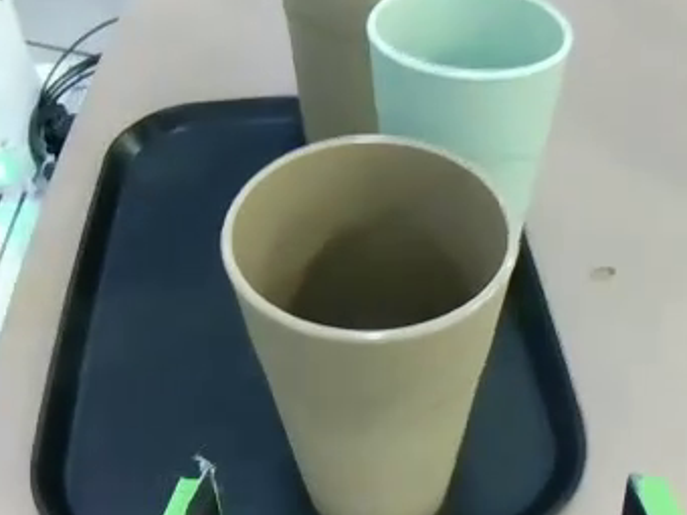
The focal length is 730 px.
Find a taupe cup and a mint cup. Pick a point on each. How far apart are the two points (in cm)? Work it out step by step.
Taupe cup: at (368, 251), depth ≈ 27.3 cm
Mint cup: at (463, 110), depth ≈ 27.9 cm
Gap across the image ≈ 6.6 cm
Depth gap = 27.9 − 27.3 = 0.6 cm
Straight-line distance = √(gap across the image² + depth gap²) = √(6.6² + 0.6²) = 6.6 cm
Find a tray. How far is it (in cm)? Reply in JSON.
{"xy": [156, 382], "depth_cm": 35.6}
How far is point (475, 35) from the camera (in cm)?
33.1
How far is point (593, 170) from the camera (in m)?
0.479
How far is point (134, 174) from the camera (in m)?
0.468
